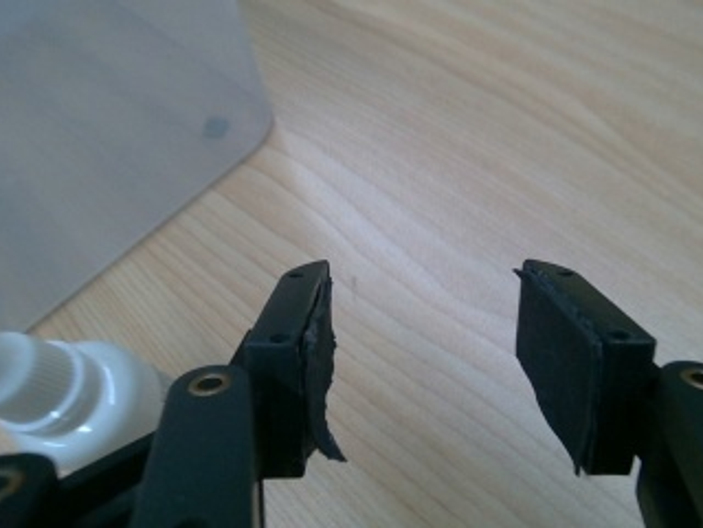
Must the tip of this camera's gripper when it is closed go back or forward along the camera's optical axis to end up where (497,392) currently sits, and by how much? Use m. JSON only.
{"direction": "forward", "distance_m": 0.041}

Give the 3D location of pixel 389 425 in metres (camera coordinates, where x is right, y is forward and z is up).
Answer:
(0.013, 0.153, -0.052)

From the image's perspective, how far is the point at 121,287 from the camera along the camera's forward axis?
0.192 meters

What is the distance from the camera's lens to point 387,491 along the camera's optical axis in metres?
0.143

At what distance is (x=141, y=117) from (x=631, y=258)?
183mm

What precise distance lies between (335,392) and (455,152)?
0.113 meters

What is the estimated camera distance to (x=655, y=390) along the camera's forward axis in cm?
6.5

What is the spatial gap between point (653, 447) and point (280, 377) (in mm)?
55

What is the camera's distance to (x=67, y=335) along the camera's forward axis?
0.185m

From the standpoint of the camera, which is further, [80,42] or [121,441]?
[80,42]

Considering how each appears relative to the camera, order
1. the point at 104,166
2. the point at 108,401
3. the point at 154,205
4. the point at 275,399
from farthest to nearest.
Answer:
1. the point at 154,205
2. the point at 104,166
3. the point at 108,401
4. the point at 275,399

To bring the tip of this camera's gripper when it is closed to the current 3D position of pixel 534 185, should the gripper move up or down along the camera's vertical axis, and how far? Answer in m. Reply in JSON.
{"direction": "up", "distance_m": 0.038}

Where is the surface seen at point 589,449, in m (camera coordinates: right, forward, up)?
(0.037, 0.071, -0.029)

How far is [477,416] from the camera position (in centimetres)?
15.0

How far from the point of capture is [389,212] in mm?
193

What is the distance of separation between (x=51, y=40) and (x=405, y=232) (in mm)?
125

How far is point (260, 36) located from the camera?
0.851ft

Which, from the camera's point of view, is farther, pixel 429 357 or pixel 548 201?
pixel 548 201

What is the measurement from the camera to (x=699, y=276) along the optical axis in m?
0.162

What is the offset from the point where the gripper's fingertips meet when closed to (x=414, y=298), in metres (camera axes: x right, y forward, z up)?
(0.006, 0.062, -0.006)

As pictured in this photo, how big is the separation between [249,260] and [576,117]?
154 millimetres

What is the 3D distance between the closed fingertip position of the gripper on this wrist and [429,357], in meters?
0.057

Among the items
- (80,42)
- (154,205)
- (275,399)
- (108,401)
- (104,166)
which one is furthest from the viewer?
(154,205)

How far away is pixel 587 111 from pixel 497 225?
7.5 centimetres

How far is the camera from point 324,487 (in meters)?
0.146

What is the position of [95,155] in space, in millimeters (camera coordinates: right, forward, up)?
(-85, 166, 37)
